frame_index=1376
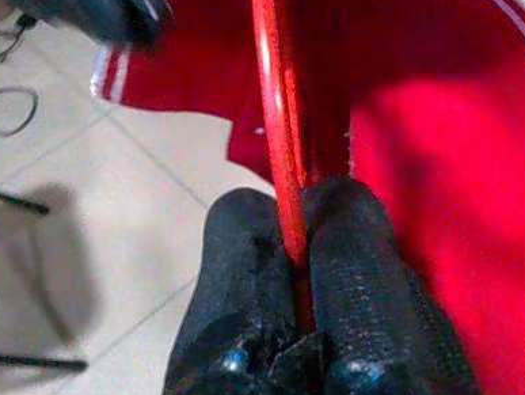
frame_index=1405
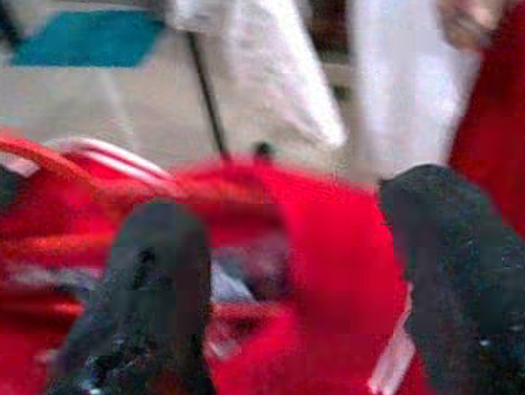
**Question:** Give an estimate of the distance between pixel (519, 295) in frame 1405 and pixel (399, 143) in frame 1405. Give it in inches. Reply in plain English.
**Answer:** My estimate is 32.1 inches.

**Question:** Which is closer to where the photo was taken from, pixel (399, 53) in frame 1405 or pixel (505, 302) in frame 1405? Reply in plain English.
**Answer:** Pixel (505, 302) in frame 1405 is closer to the camera.

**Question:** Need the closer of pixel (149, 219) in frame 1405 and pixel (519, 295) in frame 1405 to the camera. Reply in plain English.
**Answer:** Pixel (519, 295) in frame 1405 is nearer the lens.

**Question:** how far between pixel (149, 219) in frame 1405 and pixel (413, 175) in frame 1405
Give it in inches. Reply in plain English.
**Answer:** 1.8 inches

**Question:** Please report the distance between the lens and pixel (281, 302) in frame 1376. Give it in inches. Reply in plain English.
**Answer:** Close to 2.6 inches.

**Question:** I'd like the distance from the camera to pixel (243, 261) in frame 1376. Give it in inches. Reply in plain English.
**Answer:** I'd estimate 2.8 inches.

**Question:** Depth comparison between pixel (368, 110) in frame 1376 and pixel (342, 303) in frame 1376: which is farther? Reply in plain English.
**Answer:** Pixel (368, 110) in frame 1376 sits farther back.

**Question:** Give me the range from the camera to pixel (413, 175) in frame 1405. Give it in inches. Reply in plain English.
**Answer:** About 3.8 inches.

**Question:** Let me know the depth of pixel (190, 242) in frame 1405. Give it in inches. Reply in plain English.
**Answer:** Around 3.4 inches.

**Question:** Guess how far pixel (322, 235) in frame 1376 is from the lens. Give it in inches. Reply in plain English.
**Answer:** Somewhere near 2.9 inches.

